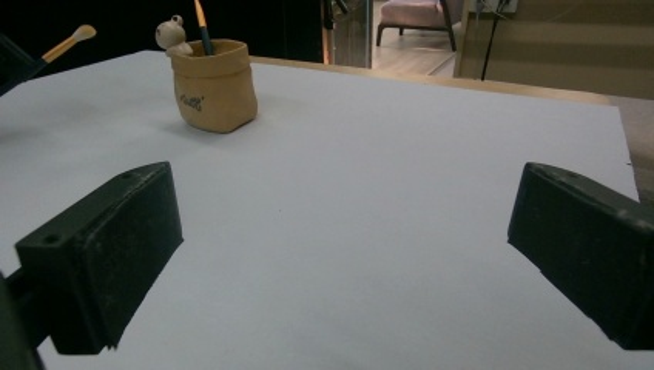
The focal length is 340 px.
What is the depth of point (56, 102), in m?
0.458
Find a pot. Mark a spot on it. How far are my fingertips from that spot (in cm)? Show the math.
Where the fingertips would meet: pixel (352, 204), depth ~ 11.2 cm
Pot: pixel (215, 85), depth ~ 31.3 cm
Ahead = object depth - fingertip depth = 31.3 - 11.2 = 20.1 cm
Right of the fingertips ~ -11.3 cm
Down from the fingertips ~ -9.9 cm
Distance = sqrt(ahead**2 + right**2 + down**2) = sqrt(20.1**2 + (-11.3)**2 + (-9.9)**2) = 25.1 cm
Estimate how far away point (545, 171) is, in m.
0.083
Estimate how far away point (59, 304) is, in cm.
5.7
